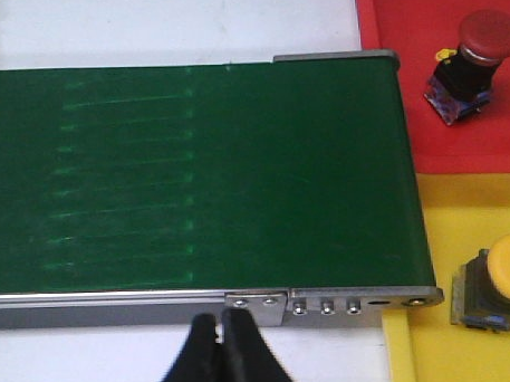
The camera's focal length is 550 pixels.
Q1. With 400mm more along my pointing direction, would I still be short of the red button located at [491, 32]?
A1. no

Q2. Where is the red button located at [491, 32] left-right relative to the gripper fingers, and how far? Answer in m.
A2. 0.163m to the right or so.

